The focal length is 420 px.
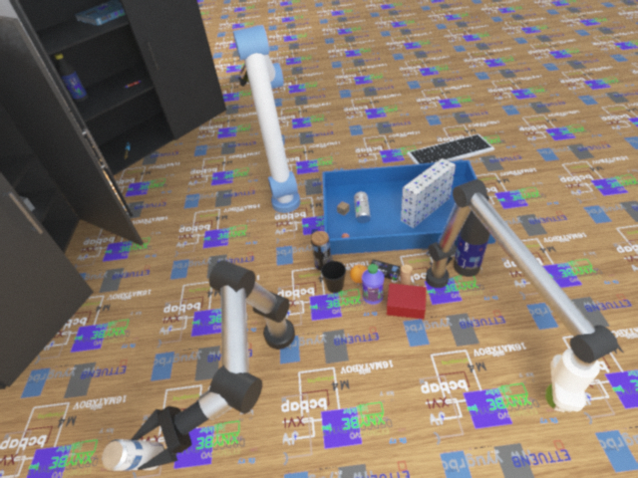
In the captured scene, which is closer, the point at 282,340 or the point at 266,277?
the point at 282,340

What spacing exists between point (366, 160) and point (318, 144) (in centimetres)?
26.8

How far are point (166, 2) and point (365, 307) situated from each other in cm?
157.1

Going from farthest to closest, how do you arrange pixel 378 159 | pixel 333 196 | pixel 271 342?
pixel 378 159, pixel 333 196, pixel 271 342

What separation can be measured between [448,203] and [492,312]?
51.0 centimetres

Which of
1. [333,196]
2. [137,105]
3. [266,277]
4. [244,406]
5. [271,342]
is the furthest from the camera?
[137,105]

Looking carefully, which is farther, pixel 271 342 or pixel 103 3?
pixel 103 3

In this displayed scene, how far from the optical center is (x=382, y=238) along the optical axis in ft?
4.840

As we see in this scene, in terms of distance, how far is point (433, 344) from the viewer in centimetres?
125.2

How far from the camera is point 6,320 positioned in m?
1.223

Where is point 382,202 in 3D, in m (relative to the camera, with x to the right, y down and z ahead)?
(0.254, -0.146, 1.701)

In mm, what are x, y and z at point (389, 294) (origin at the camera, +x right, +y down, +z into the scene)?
(220, 173, 1324)

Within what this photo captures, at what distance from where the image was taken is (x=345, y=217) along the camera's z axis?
1659 millimetres

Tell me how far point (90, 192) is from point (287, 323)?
35.07 inches

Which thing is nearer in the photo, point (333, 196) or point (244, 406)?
point (244, 406)

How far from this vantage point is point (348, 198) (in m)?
1.736

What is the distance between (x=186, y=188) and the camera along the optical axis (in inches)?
74.21

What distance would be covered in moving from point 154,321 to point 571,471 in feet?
4.066

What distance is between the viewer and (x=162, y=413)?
84.4cm

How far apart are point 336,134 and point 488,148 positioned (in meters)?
0.707

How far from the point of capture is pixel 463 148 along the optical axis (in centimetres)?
188.1

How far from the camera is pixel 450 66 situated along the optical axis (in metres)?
2.483

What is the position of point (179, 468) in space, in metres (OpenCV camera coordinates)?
(-0.353, 0.583, 1.074)
